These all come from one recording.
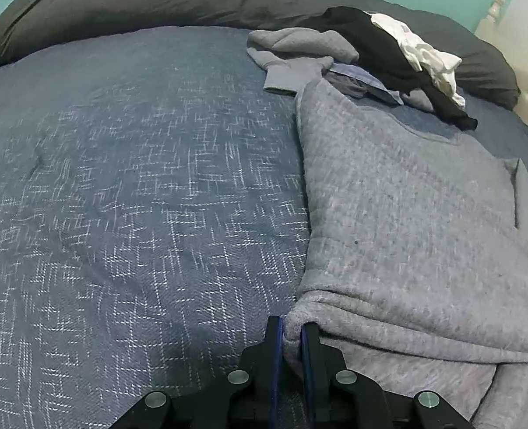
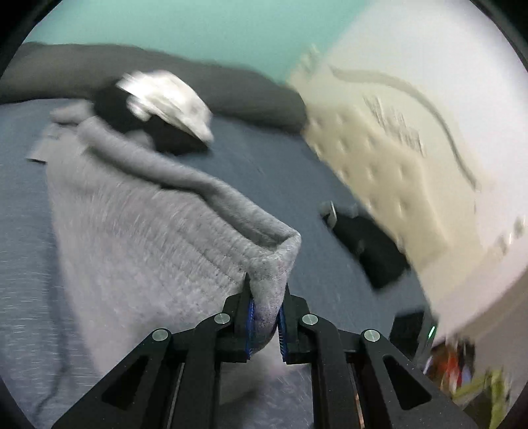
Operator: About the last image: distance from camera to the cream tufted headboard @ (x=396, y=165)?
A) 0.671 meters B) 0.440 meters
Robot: A
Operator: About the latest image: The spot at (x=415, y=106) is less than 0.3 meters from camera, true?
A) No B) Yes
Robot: A
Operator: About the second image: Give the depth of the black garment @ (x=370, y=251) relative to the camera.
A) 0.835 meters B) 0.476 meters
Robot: B
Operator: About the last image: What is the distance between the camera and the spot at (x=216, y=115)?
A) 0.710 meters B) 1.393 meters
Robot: A
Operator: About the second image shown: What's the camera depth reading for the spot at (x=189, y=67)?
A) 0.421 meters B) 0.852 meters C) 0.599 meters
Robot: C
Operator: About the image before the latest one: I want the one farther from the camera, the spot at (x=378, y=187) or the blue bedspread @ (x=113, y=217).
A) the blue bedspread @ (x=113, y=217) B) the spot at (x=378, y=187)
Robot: B
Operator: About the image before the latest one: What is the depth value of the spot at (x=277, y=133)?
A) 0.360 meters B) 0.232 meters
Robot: B
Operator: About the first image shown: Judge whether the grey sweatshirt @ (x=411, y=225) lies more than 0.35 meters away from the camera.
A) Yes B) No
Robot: B
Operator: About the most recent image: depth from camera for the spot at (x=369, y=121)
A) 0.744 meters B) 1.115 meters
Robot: A
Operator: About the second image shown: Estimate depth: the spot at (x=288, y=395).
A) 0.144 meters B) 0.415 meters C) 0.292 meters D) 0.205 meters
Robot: D
